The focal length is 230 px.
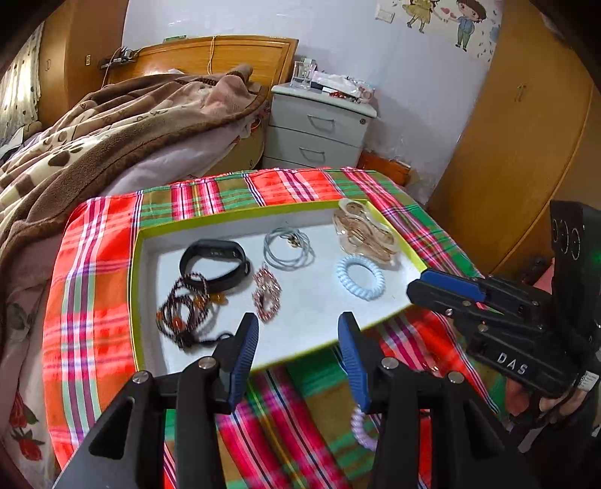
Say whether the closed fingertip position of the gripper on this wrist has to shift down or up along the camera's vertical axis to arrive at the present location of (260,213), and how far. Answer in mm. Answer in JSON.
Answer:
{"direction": "up", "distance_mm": 83}

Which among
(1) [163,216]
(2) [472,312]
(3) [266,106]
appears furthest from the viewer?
(3) [266,106]

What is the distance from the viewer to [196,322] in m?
0.165

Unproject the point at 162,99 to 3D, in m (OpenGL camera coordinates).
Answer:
(-0.573, 0.677, -0.684)

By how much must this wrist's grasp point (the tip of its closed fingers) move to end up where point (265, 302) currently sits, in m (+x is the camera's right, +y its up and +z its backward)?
(-0.027, -0.004, -0.067)

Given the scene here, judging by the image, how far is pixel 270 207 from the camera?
243 millimetres

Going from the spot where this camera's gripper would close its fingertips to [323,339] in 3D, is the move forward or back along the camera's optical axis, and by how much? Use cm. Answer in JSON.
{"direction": "forward", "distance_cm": 5.7}

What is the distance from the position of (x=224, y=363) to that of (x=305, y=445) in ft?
0.368

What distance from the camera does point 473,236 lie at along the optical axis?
2.745 feet

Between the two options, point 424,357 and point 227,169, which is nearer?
point 424,357

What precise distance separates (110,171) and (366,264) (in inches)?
18.61

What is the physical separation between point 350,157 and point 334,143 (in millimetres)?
86

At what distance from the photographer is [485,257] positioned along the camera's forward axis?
2.376ft

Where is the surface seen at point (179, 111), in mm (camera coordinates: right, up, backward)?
(-316, 394, -471)

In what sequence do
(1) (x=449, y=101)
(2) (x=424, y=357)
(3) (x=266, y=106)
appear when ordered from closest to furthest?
(2) (x=424, y=357), (3) (x=266, y=106), (1) (x=449, y=101)

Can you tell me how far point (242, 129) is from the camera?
2.253 ft

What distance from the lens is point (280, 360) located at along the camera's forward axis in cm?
13.8

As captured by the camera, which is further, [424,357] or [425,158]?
[425,158]

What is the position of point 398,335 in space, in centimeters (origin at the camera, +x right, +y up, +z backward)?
(10.0, -7.5, -20.4)

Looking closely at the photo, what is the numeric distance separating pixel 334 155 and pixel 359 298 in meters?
0.776

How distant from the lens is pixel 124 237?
0.206 metres

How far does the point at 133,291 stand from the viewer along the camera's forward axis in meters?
0.147

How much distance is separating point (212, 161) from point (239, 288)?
0.513 meters

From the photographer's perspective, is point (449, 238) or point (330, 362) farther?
point (449, 238)

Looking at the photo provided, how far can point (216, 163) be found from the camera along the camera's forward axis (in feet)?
2.012

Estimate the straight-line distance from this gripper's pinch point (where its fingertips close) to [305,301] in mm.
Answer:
79

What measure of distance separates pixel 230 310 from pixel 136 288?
0.273 ft
